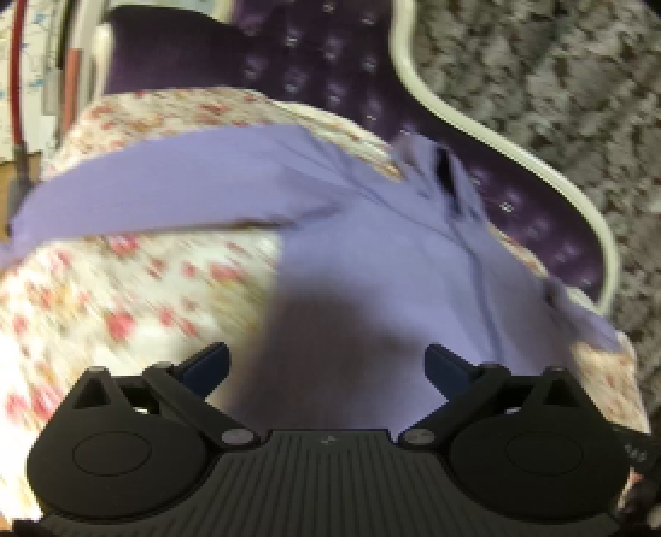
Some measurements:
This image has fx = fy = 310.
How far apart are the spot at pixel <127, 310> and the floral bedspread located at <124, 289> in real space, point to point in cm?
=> 1.6 centimeters
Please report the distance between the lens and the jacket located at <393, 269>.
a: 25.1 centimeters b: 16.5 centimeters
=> a
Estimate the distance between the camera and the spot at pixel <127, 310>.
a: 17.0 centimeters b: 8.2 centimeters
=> a
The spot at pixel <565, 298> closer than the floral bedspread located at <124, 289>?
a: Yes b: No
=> b
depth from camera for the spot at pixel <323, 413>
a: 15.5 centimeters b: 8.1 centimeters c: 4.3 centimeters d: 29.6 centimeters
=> a
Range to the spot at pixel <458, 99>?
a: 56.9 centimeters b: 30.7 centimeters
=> a
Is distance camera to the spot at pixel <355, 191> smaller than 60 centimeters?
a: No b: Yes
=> b
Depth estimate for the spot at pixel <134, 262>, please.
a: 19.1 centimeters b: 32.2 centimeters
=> a
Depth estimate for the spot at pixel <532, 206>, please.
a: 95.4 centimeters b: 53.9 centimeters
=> b
